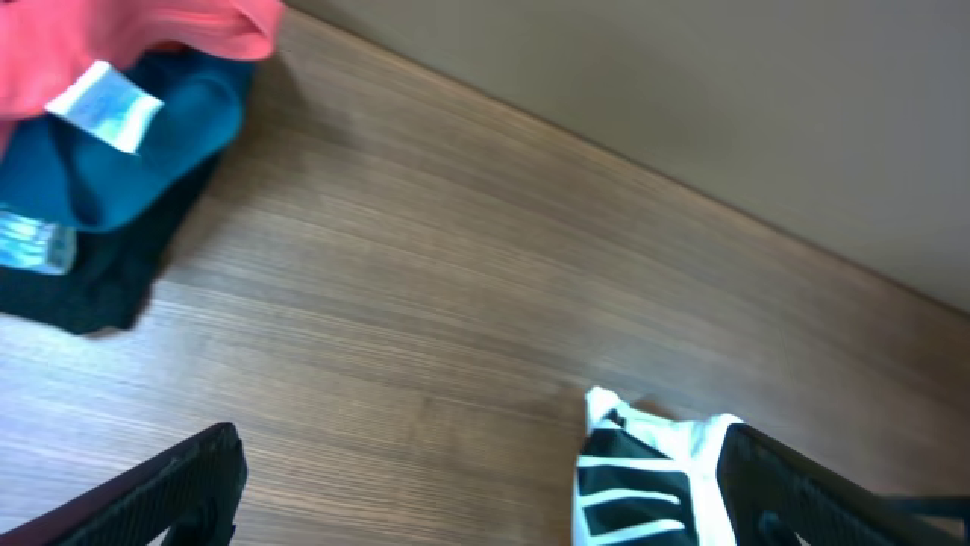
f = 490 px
tool tip to the garment near column 79, row 184: 11.3 in.
the label vertical displacement from TCP boresight, wrist camera: Up: 1.6 in.
sideways move to the label: Left: 7.7 in.
fingers to the label forward along the tool axis: 7.4 in.
